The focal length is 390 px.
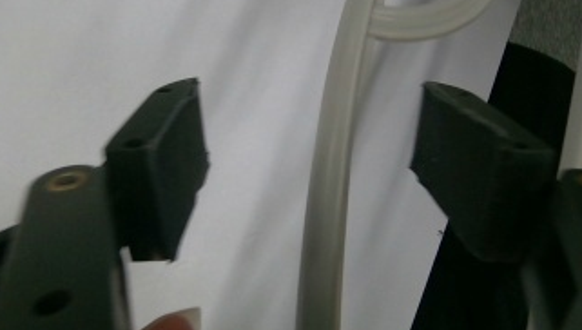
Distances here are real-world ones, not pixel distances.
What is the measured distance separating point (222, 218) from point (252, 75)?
8.1cm

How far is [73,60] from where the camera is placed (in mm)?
205

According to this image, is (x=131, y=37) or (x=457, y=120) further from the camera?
(x=131, y=37)

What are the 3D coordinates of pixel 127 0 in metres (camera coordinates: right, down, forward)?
(-0.091, -0.092, 0.214)

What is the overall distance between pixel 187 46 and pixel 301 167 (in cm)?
9.3

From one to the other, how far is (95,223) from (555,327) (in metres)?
0.081

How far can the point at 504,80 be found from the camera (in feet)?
0.989

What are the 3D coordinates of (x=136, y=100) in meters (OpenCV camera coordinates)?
(-0.082, -0.035, 0.207)

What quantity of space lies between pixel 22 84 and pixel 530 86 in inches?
13.51

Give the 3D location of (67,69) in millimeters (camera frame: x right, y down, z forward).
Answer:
(-118, -51, 204)

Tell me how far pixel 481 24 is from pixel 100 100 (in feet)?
0.766

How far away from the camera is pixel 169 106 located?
0.303ft

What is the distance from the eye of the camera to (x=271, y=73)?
22.1cm

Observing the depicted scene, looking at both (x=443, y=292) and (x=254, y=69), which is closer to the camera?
(x=254, y=69)

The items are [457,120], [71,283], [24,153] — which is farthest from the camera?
[24,153]

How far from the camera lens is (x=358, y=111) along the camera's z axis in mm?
226

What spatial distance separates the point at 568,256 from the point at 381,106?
0.169 metres

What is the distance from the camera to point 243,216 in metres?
0.208

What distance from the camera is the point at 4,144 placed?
194mm

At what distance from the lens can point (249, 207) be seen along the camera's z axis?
0.686ft

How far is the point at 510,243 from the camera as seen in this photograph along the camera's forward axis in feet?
0.276

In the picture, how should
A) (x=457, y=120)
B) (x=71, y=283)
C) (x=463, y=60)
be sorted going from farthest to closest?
1. (x=463, y=60)
2. (x=457, y=120)
3. (x=71, y=283)

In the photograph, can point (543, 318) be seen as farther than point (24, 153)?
No
